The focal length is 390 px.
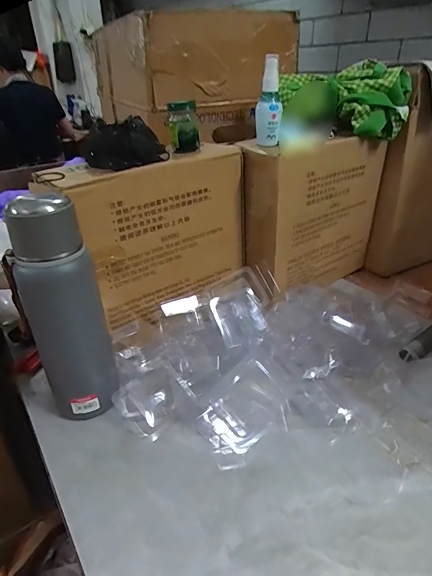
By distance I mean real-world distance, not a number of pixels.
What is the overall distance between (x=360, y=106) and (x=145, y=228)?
0.40 m

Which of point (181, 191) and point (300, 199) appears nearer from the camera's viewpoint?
point (181, 191)

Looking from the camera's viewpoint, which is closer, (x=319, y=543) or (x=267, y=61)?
(x=319, y=543)

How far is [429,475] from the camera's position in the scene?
1.361 feet

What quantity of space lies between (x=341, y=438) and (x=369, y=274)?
1.501 ft

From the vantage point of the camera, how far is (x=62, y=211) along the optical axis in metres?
0.37

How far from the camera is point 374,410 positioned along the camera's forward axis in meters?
0.49

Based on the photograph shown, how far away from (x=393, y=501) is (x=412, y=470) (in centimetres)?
4.5

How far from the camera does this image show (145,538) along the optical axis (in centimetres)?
36.8

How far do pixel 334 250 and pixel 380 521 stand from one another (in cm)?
46.6

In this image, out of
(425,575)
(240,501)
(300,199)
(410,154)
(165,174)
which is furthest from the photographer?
(410,154)

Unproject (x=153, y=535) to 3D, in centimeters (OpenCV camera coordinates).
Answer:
(-6.0, 23.6, 37.1)

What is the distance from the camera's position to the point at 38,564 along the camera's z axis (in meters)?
0.61

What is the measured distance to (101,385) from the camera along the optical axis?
49.9 centimetres

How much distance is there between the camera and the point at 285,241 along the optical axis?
0.63 m

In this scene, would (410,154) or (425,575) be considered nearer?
(425,575)

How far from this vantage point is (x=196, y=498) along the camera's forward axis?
0.40m

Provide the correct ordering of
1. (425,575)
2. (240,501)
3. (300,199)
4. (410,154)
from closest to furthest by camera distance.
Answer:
(425,575), (240,501), (300,199), (410,154)

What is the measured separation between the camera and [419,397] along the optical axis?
1.652ft

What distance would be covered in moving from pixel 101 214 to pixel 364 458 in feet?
1.38

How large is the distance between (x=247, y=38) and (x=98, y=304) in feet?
1.97

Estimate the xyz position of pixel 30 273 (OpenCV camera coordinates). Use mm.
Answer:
(-192, -15, 402)

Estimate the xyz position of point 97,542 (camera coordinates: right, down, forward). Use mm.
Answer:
(-110, 237, 363)
